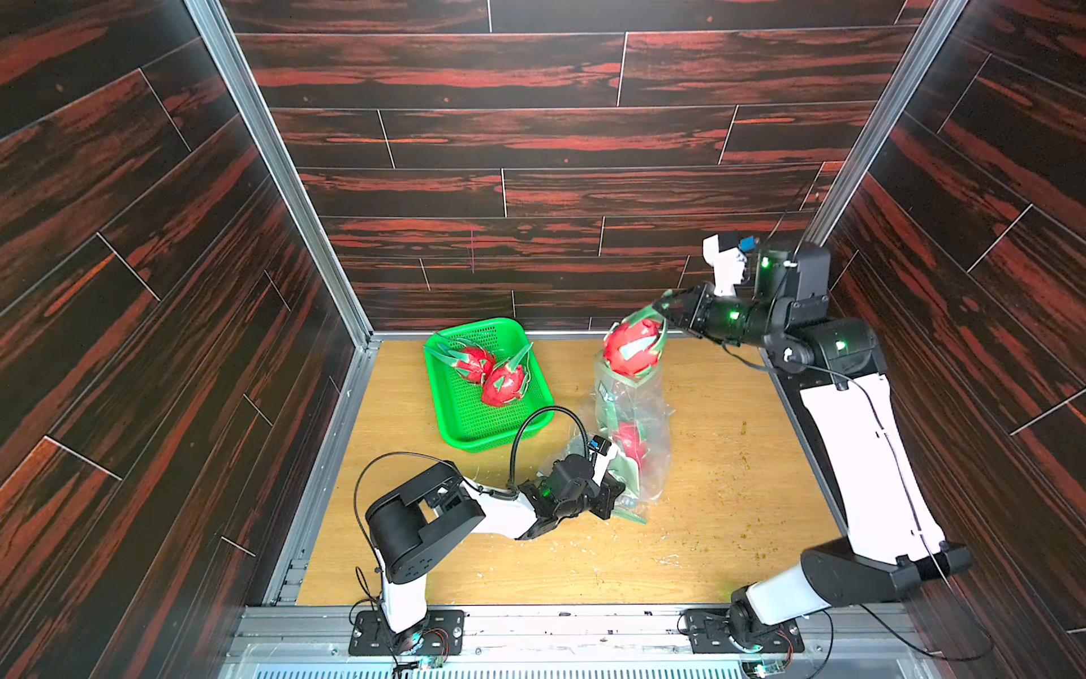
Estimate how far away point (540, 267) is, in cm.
108.0
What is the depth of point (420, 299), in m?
1.140
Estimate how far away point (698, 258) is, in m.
1.059
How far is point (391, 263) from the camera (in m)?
1.067
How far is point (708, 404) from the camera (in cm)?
109.0
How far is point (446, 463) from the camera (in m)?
0.530
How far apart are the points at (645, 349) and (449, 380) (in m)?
0.602
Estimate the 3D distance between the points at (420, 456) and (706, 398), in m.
0.827
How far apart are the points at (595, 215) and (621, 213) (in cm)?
6.0
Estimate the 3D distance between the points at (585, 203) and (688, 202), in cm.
23.1
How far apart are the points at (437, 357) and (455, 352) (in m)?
0.048
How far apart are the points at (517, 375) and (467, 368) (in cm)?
13.6
